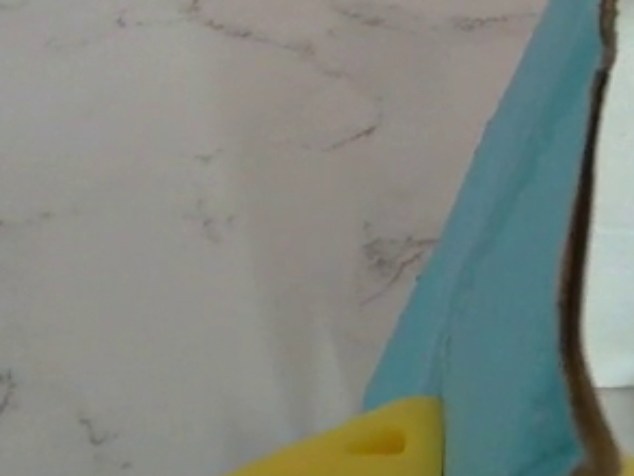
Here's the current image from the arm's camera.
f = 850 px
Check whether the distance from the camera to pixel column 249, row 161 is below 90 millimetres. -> no
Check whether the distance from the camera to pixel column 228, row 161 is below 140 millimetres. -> no
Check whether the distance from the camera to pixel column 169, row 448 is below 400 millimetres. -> yes
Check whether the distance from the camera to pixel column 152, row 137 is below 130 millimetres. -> no
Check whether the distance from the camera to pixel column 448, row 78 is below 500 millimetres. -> yes
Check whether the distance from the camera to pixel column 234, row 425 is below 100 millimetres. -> no
